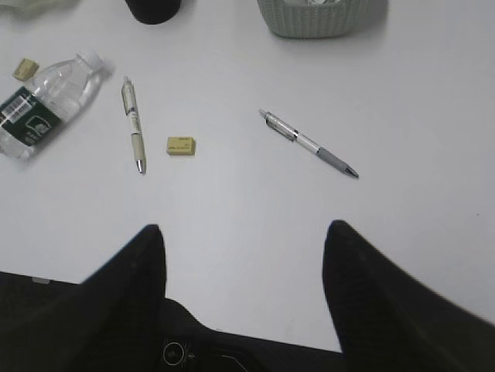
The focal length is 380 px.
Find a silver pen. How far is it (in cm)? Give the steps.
Location: (277, 124)
Edge pixels: (260, 113), (357, 177)
Apparent size = √((357 - 260)² + (177 - 113)²) = 116 px
Physical size ≈ 14.4 cm
Distance = focal length × physical size / apparent size = 380 × 14.4 / 116 = 47.2 cm
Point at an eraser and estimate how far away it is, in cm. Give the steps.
Location: (178, 145)
Edge pixels: (167, 146), (195, 146)
Apparent size = 195 - 167 = 28 px
Physical size ≈ 3.5 cm
Distance = focal length × physical size / apparent size = 380 × 3.5 / 28 = 47.5 cm
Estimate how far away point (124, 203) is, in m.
0.468
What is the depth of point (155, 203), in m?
0.463
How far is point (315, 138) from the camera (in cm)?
46.5
